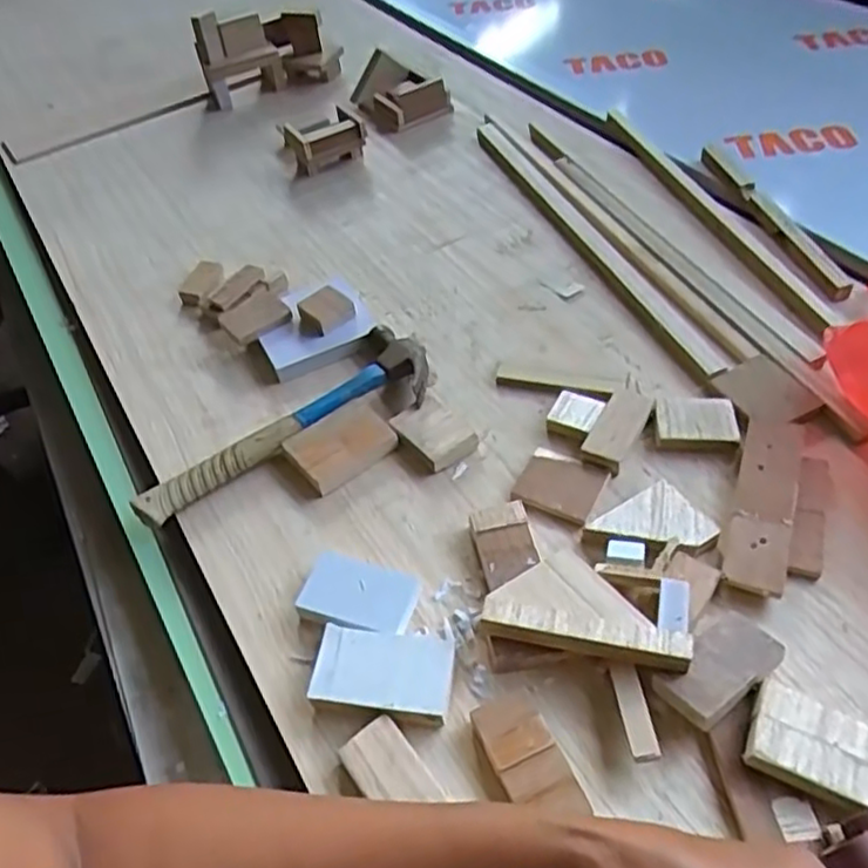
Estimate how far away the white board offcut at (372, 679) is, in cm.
51.0
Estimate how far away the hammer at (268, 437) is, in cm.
67.5
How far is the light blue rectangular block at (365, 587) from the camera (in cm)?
55.7
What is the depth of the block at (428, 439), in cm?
65.4
